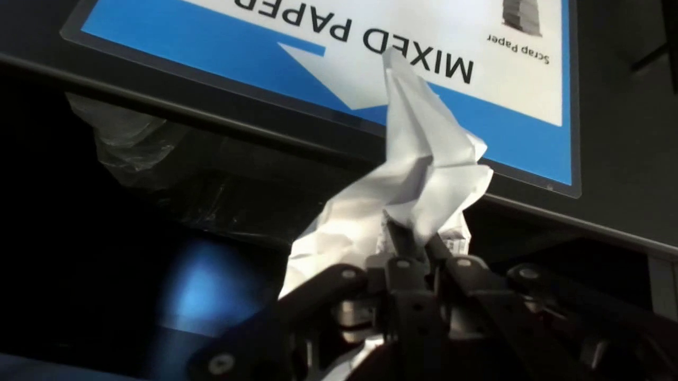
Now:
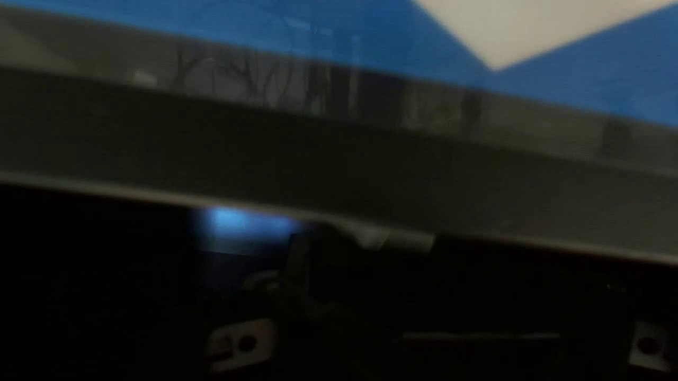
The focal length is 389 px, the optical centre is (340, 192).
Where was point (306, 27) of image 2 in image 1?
[300, 92]
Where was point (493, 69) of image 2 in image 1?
[351, 109]
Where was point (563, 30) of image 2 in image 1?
[371, 103]
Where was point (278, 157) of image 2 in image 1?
[288, 122]
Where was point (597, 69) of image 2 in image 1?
[381, 114]
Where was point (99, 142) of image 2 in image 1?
[240, 111]
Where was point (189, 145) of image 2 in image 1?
[264, 115]
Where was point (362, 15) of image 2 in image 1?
[315, 91]
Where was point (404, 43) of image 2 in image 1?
[326, 99]
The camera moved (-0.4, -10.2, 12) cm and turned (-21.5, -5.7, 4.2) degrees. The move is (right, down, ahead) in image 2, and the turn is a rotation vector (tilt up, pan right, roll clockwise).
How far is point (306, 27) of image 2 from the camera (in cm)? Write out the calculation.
In image 1: (300, 92)
Lens distortion: small
Corrected for the turn = (300, 92) rotated by (21.5, 5.7, -4.2) degrees = (321, -86)
Disparity in y = -86 − 27 = -113 px
Pixels from centre = -86 − 192 = -278 px
Depth = (focal length × move down − pixels from centre × move ahead) / disparity = (389 × (-10.2) − (-278) × 12) / (-113) = (-3967.8 − (-3336)) / (-113) = -631.8 / (-113) = 5.6 cm
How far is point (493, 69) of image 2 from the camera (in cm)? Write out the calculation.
In image 1: (351, 109)
Lens distortion: small
Corrected for the turn = (351, 109) rotated by (21.5, 5.7, -4.2) degrees = (382, -70)
Disparity in y = -70 − 69 = -139 px
Pixels from centre = -70 − 192 = -262 px
Depth = (focal length × move down − pixels from centre × move ahead) / disparity = (389 × (-10.2) − (-262) × 12) / (-139) = (-3967.8 − (-3144)) / (-139) = -823.8 / (-139) = 5.9 cm
